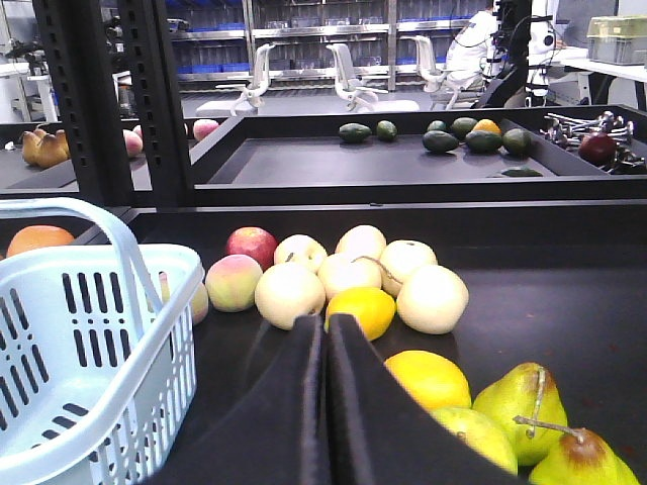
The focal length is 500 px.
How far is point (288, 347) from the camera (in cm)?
9.9
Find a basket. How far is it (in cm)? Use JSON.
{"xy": [97, 368], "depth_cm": 53.5}
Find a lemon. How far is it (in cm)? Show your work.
Location: (371, 305)
Endpoints: (329, 301), (392, 319)
Span in pixels = sqrt((392 - 329)^2 + (319 - 301)^2) = 66 px
Actual span: about 7.5 cm
Distance from the camera = focal length * actual span / span in pixels = 500 * 7.5 / 66 = 56.8 cm
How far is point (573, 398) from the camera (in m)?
0.485
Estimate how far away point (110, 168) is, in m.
0.884
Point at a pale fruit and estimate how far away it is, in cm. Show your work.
Location: (435, 295)
Endpoints: (417, 330), (447, 269)
Span in pixels = sqrt((447 - 417)^2 + (330 - 269)^2) = 68 px
Actual span: about 7.9 cm
Distance from the camera = focal length * actual span / span in pixels = 500 * 7.9 / 68 = 58.1 cm
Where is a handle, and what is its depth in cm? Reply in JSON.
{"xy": [57, 206], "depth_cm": 32.5}
